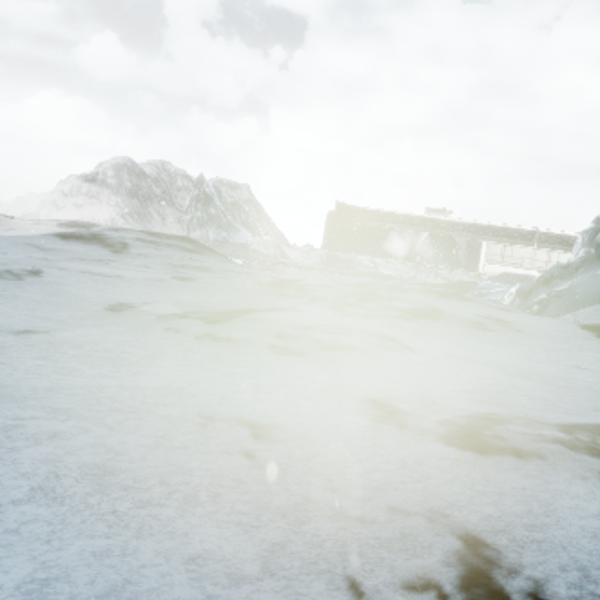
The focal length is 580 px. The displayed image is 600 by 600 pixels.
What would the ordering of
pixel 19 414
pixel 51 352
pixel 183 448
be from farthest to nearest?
pixel 51 352 → pixel 19 414 → pixel 183 448

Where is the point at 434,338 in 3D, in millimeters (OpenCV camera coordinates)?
(1214, 326, 5172)

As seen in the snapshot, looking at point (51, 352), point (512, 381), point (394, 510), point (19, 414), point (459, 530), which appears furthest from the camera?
point (512, 381)

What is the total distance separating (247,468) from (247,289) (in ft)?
17.9

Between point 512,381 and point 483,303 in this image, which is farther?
point 483,303

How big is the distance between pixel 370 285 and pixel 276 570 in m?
6.26

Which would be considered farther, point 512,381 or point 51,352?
point 512,381

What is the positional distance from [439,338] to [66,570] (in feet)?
14.0

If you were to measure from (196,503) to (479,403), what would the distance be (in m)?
1.65

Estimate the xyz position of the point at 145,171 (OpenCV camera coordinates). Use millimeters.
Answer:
(-10876, -9337, 41757)

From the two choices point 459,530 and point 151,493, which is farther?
point 151,493

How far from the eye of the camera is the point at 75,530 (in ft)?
4.92

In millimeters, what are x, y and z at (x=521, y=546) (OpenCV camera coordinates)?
(558, 609, 1480)

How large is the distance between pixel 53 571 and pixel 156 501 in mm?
362

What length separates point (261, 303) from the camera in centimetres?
615

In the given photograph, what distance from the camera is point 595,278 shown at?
13445 mm

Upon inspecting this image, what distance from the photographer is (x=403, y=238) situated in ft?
162

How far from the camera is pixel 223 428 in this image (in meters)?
2.23

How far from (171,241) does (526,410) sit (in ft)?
47.1

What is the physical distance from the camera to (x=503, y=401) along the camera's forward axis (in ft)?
9.66

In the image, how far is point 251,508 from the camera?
165cm

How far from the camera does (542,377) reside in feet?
13.2

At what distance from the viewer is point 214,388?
2.75 metres
